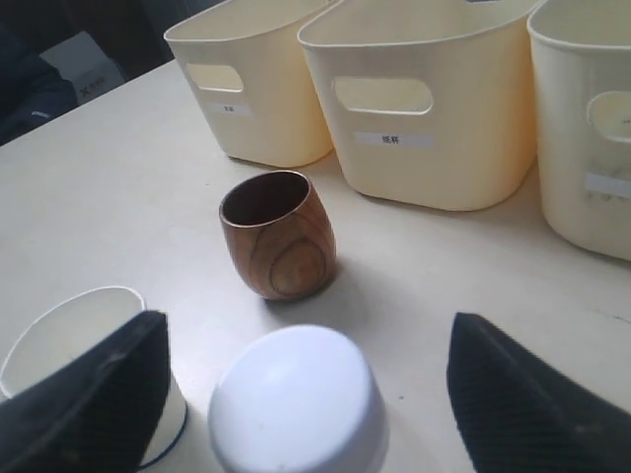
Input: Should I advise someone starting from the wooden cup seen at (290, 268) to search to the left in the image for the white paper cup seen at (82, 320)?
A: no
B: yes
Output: B: yes
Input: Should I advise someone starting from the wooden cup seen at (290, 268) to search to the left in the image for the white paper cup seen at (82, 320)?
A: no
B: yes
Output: B: yes
